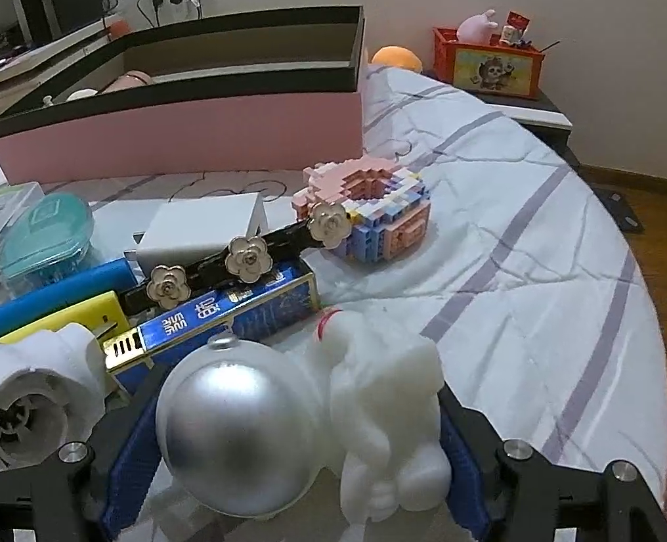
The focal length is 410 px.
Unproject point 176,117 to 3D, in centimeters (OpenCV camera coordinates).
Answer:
(-8.6, -8.7, 20.4)

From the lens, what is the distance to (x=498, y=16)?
1.086 metres

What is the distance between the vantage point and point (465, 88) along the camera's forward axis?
43.01 inches

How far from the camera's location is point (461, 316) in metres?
0.143

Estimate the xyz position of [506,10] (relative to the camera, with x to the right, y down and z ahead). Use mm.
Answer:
(606, -862, 1068)

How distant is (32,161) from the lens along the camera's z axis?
8.98 inches

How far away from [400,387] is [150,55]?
45.2 cm

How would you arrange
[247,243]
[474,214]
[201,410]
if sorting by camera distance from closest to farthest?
1. [201,410]
2. [247,243]
3. [474,214]

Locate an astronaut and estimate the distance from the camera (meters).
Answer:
(301,423), 0.082 meters

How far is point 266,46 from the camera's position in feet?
1.210

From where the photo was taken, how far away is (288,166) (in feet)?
0.726

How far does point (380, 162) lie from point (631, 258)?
13.8 cm

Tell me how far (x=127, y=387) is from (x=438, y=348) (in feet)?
0.350

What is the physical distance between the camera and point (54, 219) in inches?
6.23

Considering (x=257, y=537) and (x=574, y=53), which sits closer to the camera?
(x=257, y=537)

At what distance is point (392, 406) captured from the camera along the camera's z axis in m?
0.082

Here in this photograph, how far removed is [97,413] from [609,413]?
0.558 feet

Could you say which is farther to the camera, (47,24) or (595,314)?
(47,24)
